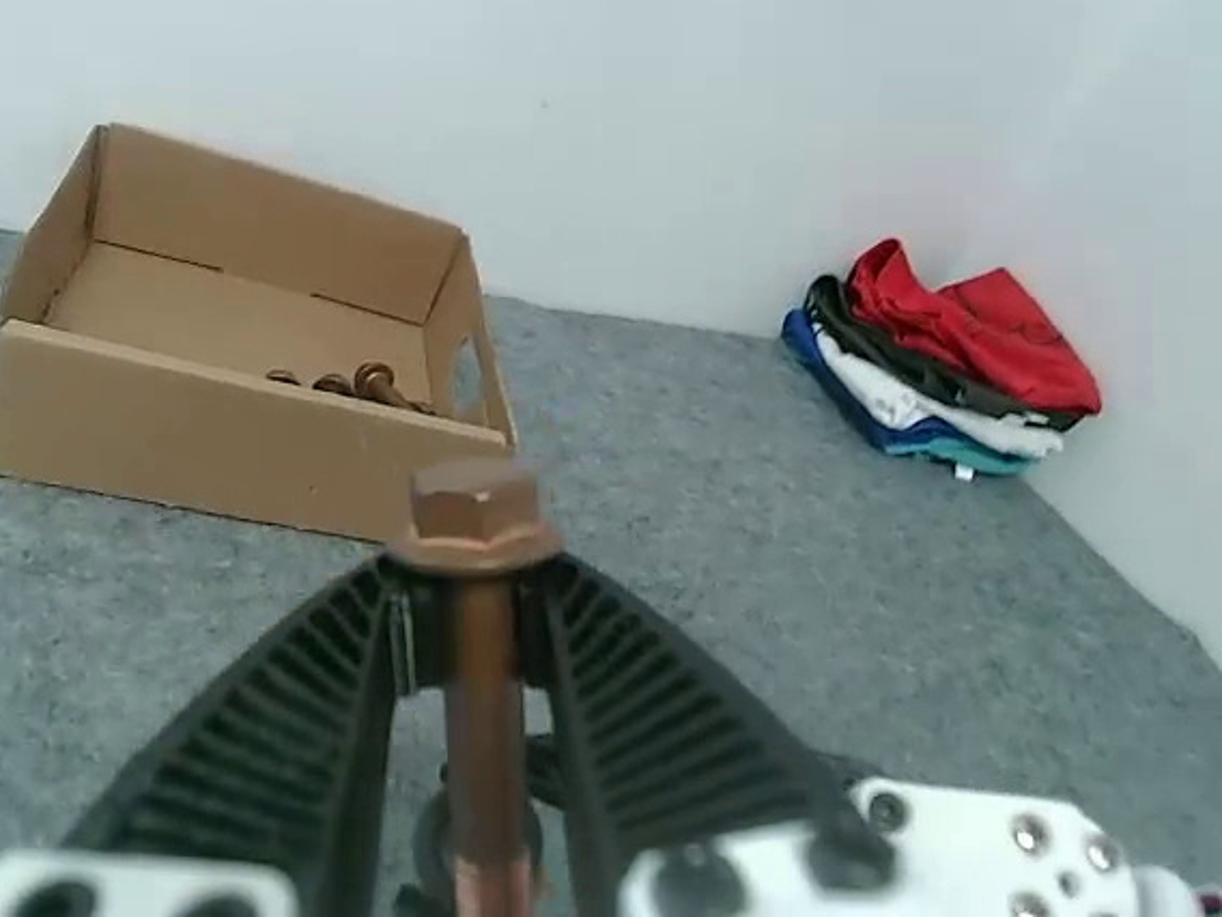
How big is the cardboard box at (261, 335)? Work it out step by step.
True size ≈ 19.8 cm
Edge pixels: (4, 289), (500, 379)
Apparent size = √((500 - 4)² + (379 - 289)²) = 504 px
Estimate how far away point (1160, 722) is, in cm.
54.4
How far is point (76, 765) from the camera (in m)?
0.29
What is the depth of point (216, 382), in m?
0.34
